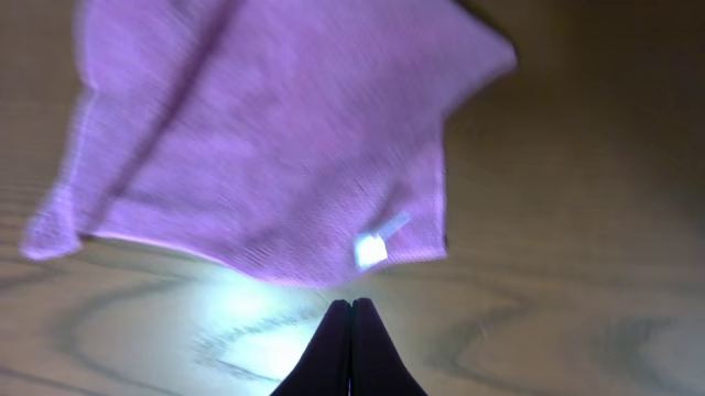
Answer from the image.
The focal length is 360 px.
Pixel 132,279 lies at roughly 22 cm from the camera.
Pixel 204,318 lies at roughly 21 cm from the camera.
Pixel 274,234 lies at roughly 20 cm from the camera.
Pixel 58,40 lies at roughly 21 cm from the camera.
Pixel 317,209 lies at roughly 20 cm from the camera.
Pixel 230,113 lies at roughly 20 cm from the camera.
